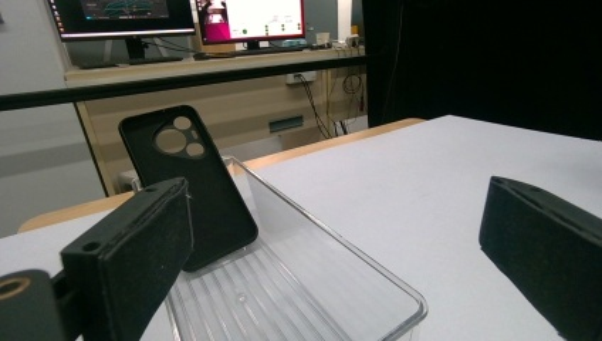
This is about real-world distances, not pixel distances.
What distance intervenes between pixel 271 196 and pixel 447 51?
1.19 metres

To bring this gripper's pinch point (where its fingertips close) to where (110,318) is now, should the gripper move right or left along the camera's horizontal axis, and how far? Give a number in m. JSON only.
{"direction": "left", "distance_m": 0.046}

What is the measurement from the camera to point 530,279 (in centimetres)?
7.3

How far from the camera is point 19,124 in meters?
1.08

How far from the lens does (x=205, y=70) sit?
1314 mm

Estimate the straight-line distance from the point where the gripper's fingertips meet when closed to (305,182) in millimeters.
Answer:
317

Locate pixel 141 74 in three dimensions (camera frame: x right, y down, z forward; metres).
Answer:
(-0.641, -0.383, 1.230)

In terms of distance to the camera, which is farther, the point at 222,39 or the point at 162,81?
the point at 222,39

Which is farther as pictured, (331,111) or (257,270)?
(331,111)

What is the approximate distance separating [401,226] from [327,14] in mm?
2700

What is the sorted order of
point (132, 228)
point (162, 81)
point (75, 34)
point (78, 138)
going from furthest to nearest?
point (75, 34), point (78, 138), point (162, 81), point (132, 228)

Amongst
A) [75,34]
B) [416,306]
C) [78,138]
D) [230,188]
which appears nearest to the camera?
[416,306]

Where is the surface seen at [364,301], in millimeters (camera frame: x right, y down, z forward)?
(36, 76, 175)

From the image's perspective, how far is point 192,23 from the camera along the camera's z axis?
63.31 inches

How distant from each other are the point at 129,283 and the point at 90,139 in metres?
1.41

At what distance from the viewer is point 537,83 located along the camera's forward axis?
0.93m

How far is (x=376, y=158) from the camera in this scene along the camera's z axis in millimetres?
495

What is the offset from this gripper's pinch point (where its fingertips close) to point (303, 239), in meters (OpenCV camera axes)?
(-0.009, 0.045, 0.114)

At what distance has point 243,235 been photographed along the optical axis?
0.959ft

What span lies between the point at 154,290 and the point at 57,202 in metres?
1.46

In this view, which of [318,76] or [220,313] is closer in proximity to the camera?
[220,313]

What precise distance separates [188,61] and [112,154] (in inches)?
20.09

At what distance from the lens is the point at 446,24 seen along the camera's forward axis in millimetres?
1156

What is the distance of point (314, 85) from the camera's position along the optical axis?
1.67 metres

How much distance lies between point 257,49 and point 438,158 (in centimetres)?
158.9

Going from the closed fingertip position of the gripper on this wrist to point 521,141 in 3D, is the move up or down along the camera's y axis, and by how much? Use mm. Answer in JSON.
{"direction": "up", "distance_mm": 55}

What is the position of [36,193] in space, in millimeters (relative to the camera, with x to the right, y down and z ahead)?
(-1001, 92, 1154)
